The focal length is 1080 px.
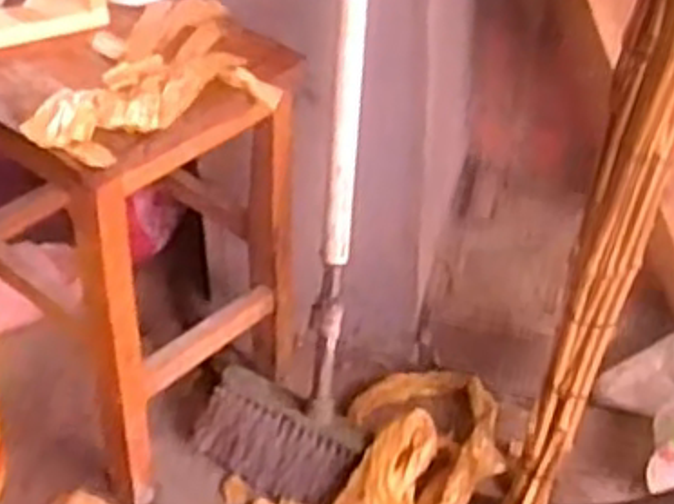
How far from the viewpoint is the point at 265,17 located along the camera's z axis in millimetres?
995

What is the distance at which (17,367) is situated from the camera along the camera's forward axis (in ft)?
3.91

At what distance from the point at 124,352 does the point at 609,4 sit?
0.56m

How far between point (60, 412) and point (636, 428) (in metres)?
0.59

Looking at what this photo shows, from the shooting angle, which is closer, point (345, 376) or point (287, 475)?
point (287, 475)

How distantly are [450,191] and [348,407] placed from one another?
279 millimetres

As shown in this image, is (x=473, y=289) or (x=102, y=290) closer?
(x=102, y=290)

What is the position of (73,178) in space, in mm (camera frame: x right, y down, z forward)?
(-192, -54, 806)

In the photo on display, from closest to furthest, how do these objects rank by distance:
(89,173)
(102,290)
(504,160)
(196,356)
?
(89,173) → (102,290) → (196,356) → (504,160)

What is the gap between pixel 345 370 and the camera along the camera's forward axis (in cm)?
120.9

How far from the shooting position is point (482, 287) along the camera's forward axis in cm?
115.8

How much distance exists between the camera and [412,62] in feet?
3.18

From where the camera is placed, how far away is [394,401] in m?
1.15

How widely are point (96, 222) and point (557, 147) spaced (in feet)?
1.97

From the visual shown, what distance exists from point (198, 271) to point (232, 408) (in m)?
0.25

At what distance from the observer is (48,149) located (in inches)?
31.71

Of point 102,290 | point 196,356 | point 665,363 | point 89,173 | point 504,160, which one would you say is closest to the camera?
point 89,173

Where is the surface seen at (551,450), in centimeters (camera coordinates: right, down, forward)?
(18.7, 17.2, 94.5)

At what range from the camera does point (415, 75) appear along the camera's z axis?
3.205ft

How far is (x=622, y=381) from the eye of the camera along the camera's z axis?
1.14m

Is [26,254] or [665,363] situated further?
[26,254]

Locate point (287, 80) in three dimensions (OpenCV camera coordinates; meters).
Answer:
(-0.043, -0.147, 0.922)

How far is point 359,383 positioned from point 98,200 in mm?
464
